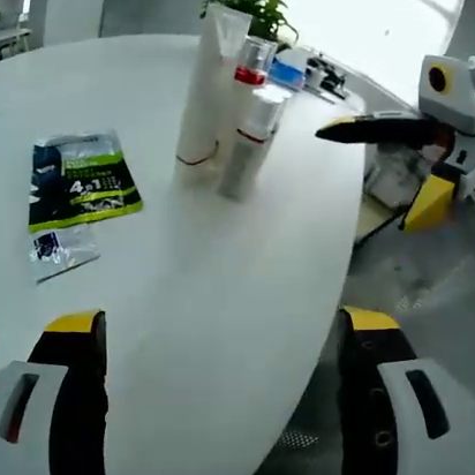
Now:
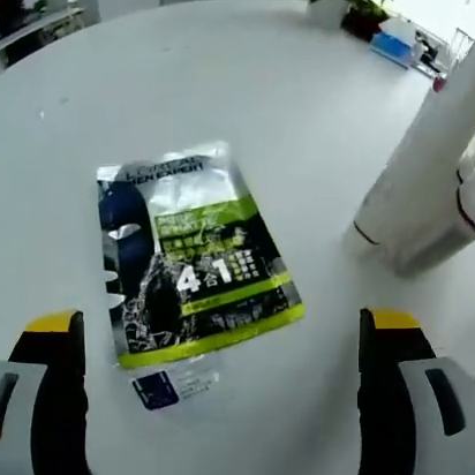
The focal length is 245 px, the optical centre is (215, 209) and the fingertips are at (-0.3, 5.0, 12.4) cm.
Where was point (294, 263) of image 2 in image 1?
[141, 184]
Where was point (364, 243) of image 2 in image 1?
[186, 168]
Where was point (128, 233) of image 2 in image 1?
[47, 169]
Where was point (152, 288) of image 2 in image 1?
[56, 191]
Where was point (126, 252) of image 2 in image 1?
[45, 178]
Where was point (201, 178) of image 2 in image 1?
[95, 144]
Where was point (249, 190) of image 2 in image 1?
[122, 150]
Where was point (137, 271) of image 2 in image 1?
[49, 186]
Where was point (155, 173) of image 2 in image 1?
[69, 141]
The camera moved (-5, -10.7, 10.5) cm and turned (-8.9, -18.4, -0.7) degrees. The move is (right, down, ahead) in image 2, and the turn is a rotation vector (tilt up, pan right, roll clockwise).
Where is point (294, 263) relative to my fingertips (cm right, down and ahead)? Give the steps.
Same point in image 1: (141, 184)
Lens distortion: small
Corrected for the turn = (141, 184) rotated by (8.9, 18.4, 0.7) degrees = (222, 146)
Parallax in y = 146 - 263 = -117 px
Pixels from centre = 146 - 209 = -63 px
Depth = (focal length * move down - pixels from centre * move ahead) / parallax = (245 * (-10.7) - (-63) * 10.5) / (-117) = (-2621.5 - (-661.5)) / (-117) = -1960 / (-117) = 16.8 cm
Right of the camera ≈ 5.7 cm
Down from the camera ≈ 3.9 cm
Offset = (right, down, depth) - fingertips = (5.7, 3.9, 16.8) - (-0.3, 5.0, 12.4) = (6.0, -1.1, 4.4) cm
Between the fingers? no
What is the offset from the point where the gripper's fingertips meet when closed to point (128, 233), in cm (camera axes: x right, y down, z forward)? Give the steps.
Same point in image 1: (47, 169)
Lens distortion: too large to triangulate
Depth by eye ≈ 16.6 cm
Right of the camera ≈ -6.2 cm
Down from the camera ≈ 1.7 cm
Offset = (right, down, depth) - fingertips = (-6.2, 1.7, 16.6) - (-0.3, 5.0, 12.4) = (-5.9, -3.3, 4.2) cm
Between the fingers? no
